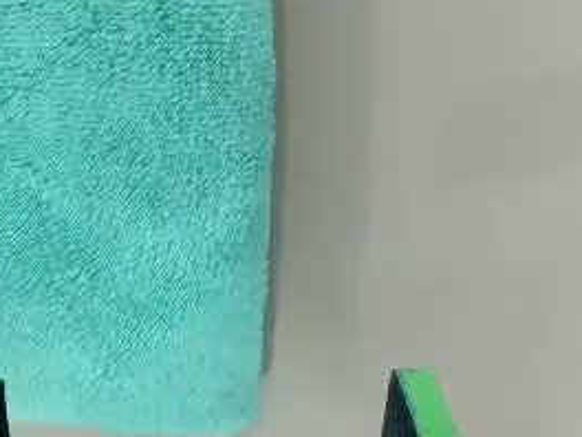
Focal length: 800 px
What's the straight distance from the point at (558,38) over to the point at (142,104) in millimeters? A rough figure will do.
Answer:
106 mm
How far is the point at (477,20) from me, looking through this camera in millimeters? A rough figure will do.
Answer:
193 mm
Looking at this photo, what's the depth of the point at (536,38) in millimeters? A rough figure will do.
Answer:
194 mm
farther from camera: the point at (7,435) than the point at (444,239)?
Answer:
no
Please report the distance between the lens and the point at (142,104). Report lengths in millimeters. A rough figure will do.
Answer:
180 mm
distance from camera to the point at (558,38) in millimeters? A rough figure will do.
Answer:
193 mm
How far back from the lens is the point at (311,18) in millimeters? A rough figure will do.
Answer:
194 mm
